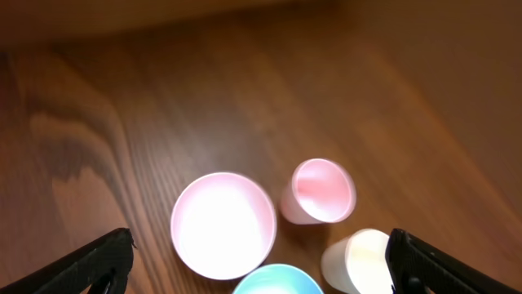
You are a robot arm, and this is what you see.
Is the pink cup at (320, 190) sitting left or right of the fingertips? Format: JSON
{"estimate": "right"}
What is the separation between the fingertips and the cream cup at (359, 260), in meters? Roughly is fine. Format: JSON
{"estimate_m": 0.24}
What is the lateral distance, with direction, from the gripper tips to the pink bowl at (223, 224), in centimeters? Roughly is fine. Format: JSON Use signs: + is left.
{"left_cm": 5}
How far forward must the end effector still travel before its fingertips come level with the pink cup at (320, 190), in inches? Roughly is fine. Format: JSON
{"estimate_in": 9}
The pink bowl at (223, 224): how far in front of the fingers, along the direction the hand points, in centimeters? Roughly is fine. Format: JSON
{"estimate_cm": 19}
